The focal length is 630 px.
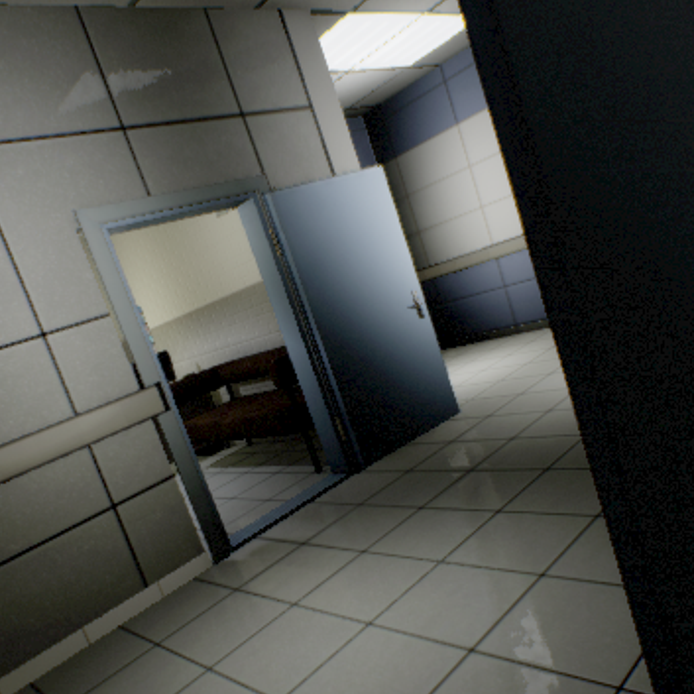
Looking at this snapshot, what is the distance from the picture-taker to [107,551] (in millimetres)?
3244

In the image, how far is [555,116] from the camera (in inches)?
31.2

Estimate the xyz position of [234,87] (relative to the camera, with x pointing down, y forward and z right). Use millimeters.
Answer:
(-1724, 4398, -778)

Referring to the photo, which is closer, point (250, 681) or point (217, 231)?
point (250, 681)

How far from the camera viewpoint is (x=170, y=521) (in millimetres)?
3522

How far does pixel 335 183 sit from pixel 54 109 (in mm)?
1931

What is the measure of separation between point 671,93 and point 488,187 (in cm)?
743

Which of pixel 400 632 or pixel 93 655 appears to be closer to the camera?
pixel 400 632

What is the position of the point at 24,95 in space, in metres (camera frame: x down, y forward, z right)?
(-1.34, 3.40, -1.75)

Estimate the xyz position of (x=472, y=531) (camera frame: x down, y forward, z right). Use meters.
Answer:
(0.90, 3.02, 0.60)

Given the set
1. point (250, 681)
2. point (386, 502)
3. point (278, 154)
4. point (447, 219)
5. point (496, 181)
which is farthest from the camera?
point (447, 219)

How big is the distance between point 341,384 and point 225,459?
8.63ft

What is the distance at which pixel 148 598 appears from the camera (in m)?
3.33

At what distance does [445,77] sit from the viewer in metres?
7.83

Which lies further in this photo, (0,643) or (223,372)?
(223,372)

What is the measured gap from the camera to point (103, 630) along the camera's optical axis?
3133mm

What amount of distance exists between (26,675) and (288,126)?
384 centimetres

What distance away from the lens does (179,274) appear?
6.85 m

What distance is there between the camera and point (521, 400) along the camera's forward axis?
506cm

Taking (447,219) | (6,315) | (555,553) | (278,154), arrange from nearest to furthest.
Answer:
1. (555,553)
2. (6,315)
3. (278,154)
4. (447,219)

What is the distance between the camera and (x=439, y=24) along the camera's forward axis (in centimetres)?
643

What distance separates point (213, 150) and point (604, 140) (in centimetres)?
376

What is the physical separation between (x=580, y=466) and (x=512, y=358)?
3.43 metres
